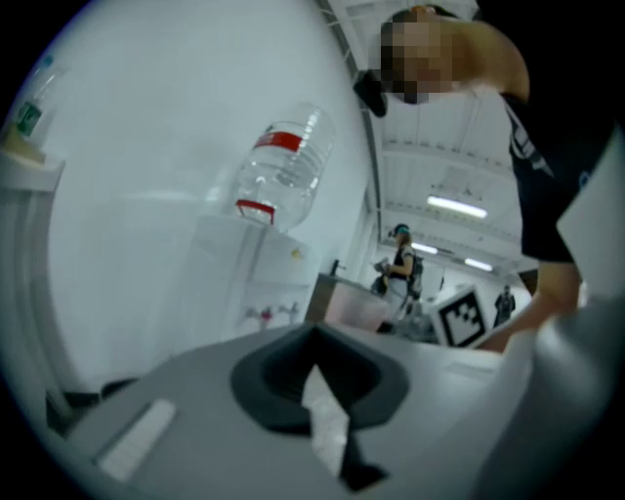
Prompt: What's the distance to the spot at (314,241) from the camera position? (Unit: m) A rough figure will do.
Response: 1.1 m

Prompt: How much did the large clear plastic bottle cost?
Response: The photo can't show what the bottle cost, so I can't tell.

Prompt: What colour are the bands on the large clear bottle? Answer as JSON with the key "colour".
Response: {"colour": "red"}

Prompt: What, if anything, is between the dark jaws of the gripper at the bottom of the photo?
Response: A pale, whitish strip shows between the dark jaws, but I can't tell what it is or whether it is being gripped.

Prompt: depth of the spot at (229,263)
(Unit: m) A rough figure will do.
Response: 0.2 m

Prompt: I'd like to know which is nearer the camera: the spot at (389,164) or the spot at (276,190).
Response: the spot at (276,190)

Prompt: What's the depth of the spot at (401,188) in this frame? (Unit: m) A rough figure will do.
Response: 2.7 m

